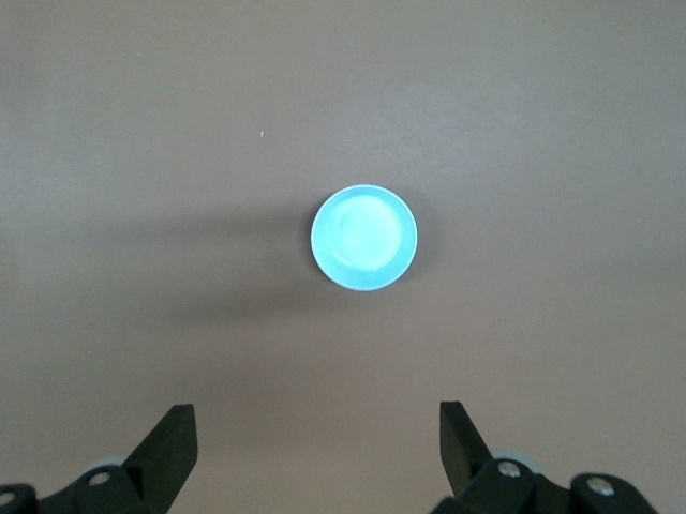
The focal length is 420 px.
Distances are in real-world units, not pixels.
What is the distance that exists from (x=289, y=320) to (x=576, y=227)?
1.211ft

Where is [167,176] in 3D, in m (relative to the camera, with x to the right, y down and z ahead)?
(-0.215, -0.100, 0.499)

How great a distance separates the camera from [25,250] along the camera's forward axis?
523 mm

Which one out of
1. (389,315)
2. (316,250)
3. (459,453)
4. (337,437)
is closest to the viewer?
(459,453)

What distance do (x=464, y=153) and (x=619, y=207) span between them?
0.196 m

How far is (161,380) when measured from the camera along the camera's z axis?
0.553 m

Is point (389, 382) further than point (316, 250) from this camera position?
Yes

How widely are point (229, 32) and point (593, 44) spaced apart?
0.405m

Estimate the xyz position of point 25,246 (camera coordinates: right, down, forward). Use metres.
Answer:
(-0.408, -0.015, 0.523)

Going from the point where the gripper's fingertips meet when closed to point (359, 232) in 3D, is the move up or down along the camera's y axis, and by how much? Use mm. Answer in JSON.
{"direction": "up", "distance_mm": 91}

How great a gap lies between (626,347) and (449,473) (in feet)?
1.663

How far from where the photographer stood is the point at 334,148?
487 millimetres

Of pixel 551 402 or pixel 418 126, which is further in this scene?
pixel 551 402

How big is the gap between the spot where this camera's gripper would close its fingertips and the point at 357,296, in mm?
360

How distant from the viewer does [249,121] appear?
0.484m

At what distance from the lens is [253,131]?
48.6cm

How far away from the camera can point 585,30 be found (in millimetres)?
452

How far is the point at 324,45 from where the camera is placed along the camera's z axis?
1.523 feet

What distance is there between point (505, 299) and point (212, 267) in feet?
1.208

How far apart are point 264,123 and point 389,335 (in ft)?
0.989

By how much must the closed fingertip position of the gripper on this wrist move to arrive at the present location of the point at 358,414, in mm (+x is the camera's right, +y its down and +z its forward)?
(28, 150, 390)

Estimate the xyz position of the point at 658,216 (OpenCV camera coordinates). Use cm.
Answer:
(37.3, -5.0, 48.9)

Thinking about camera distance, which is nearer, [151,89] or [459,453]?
[459,453]

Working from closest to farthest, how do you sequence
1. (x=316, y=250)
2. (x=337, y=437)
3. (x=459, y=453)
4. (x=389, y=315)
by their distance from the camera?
1. (x=459, y=453)
2. (x=316, y=250)
3. (x=389, y=315)
4. (x=337, y=437)

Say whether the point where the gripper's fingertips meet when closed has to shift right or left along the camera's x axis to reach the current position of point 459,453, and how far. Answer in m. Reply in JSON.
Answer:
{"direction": "right", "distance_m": 0.044}

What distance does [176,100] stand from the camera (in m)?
0.481

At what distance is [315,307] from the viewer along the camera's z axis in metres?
0.527
